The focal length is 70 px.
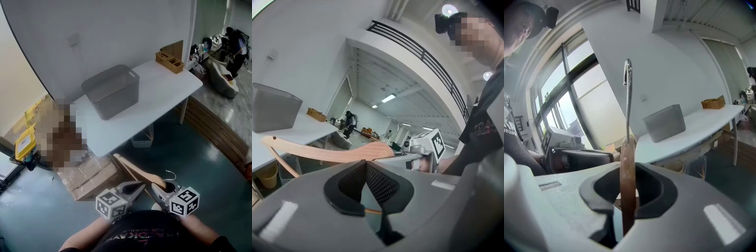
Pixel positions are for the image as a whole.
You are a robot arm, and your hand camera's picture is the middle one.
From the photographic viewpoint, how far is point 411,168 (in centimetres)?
12.8

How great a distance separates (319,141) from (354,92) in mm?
3979

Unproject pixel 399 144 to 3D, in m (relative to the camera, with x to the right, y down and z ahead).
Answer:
(1.567, 1.268, 5.204)

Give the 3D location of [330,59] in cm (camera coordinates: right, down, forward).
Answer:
(-83.1, -126.3, 92.8)

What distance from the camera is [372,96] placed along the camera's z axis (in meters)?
4.257

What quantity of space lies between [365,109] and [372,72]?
2.789 metres

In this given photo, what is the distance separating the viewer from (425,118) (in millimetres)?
3725

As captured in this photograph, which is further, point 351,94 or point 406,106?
point 351,94

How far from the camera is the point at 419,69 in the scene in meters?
1.281

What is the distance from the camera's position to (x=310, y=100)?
992 mm

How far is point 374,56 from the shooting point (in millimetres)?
1564

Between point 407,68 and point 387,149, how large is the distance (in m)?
1.761

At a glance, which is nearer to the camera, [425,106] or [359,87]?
[425,106]

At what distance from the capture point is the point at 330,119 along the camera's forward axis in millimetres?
3254

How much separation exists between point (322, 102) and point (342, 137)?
152.9 cm

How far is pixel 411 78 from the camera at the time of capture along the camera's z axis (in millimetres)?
1836
